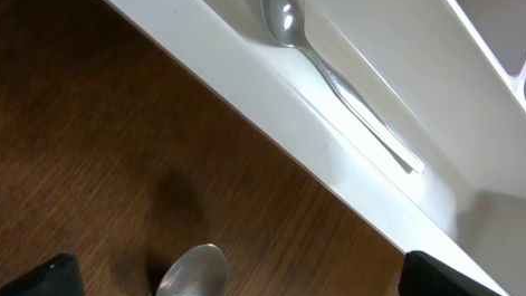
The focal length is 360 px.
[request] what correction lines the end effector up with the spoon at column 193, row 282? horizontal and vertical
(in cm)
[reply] left by 1.9; down by 4.1
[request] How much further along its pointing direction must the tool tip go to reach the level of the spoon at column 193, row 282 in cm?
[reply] 3.5
